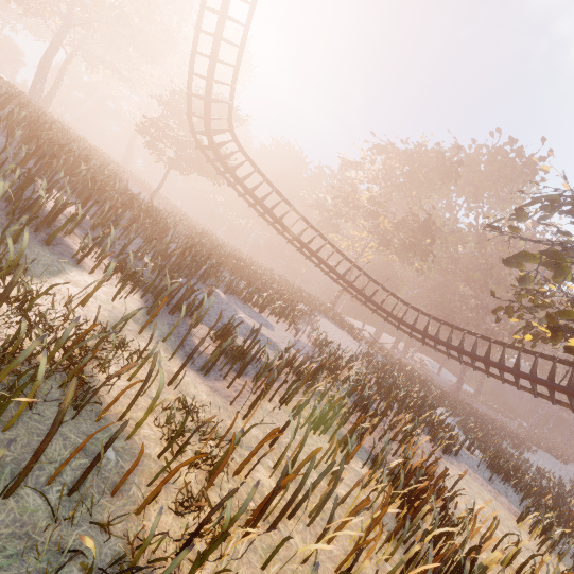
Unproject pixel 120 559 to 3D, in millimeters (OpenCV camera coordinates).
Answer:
(-1506, 2468, 3285)

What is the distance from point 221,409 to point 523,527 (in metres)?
13.7

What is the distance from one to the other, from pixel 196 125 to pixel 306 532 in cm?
3106

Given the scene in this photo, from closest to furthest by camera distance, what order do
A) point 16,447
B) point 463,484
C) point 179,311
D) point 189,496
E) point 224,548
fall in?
point 16,447 → point 224,548 → point 189,496 → point 179,311 → point 463,484

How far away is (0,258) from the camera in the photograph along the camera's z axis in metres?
5.75

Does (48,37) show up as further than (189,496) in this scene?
Yes

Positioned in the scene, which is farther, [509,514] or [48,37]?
[48,37]

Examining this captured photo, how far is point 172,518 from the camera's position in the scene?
4.18 meters

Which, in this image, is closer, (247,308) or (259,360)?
(259,360)

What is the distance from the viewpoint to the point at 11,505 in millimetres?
3223

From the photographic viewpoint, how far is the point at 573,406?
15.6 m

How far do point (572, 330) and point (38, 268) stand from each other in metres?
15.0

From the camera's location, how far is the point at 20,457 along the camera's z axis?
3614 mm

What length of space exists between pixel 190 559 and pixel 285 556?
1.57m

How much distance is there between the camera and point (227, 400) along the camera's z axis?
737cm

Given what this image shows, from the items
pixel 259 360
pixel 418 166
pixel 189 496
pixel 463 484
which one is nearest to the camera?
pixel 189 496

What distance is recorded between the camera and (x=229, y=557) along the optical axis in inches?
166

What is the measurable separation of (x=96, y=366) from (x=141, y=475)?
1957mm

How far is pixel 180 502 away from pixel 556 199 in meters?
17.3

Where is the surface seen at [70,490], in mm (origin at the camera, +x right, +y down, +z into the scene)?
(-2146, 2015, 3581)

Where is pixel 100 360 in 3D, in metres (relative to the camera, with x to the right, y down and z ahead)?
(-3.01, 1.17, 5.70)

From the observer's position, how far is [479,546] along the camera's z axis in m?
6.49

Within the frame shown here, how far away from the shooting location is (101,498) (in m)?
3.82
